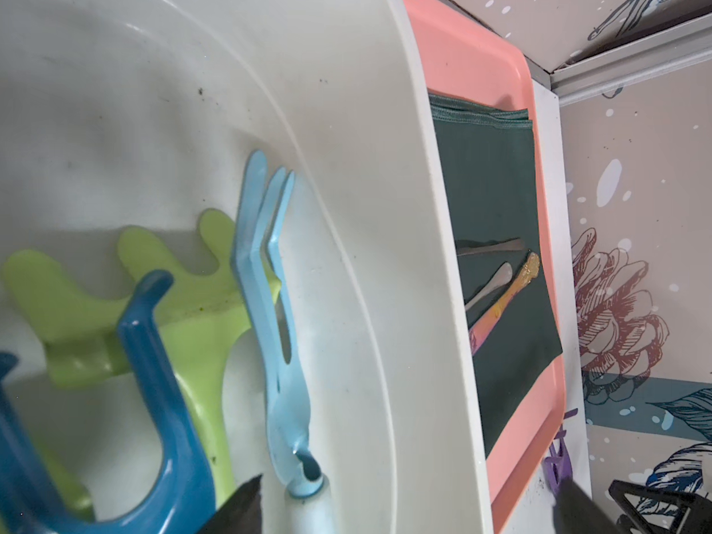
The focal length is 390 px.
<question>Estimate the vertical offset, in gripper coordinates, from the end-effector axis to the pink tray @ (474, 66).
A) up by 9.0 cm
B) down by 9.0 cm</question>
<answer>A) up by 9.0 cm</answer>
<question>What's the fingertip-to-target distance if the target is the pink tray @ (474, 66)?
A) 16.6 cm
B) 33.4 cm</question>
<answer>B) 33.4 cm</answer>
